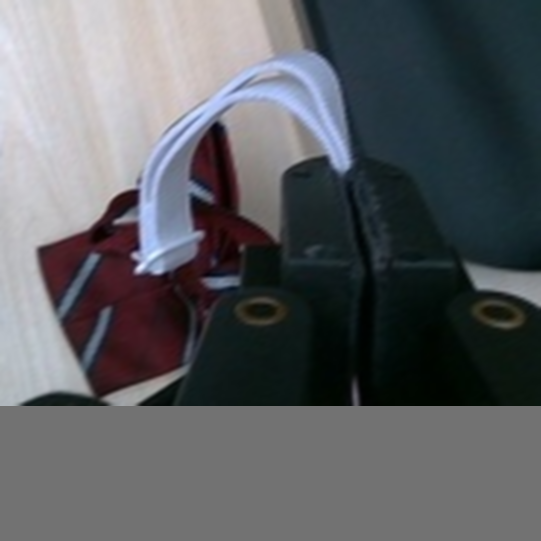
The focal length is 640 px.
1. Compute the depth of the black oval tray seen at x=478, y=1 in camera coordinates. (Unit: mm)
271
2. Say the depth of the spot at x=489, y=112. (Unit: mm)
268
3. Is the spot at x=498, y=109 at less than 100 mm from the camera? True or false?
false
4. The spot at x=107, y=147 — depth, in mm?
262
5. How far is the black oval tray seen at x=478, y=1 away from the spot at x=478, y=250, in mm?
107
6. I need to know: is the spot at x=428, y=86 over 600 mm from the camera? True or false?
false
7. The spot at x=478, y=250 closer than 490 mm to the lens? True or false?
true
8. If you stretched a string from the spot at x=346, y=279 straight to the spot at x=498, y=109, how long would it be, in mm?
217
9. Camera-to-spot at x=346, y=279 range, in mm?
77
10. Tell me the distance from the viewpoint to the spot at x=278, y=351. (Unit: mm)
65
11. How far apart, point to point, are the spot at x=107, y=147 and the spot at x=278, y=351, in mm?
212
